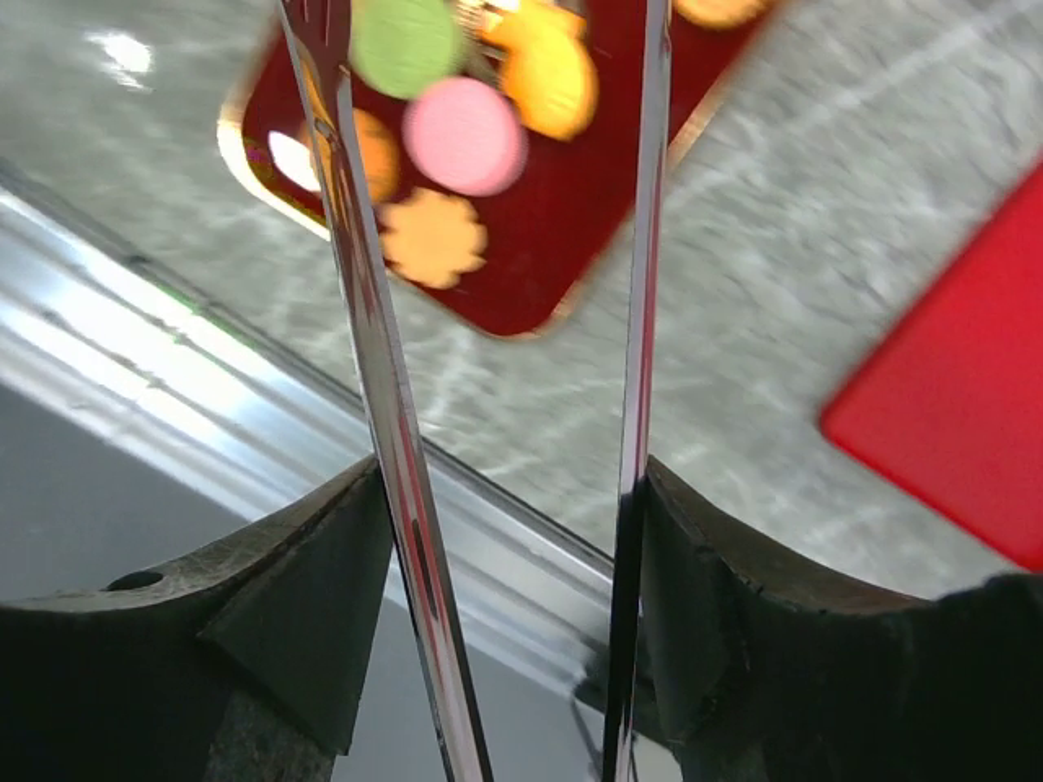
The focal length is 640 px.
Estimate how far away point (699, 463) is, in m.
0.36
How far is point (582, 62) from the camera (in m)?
0.27
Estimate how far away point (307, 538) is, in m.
0.09
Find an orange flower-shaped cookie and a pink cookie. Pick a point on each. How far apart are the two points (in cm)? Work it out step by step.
Orange flower-shaped cookie: at (432, 240), depth ≈ 29.0 cm
Pink cookie: at (462, 129), depth ≈ 27.3 cm
Difference across the image ≈ 4.6 cm
Depth difference = 29.0 − 27.3 = 1.7 cm
Total distance = √(difference across the image² + depth difference²) = √(4.6² + 1.7²) = 4.9 cm
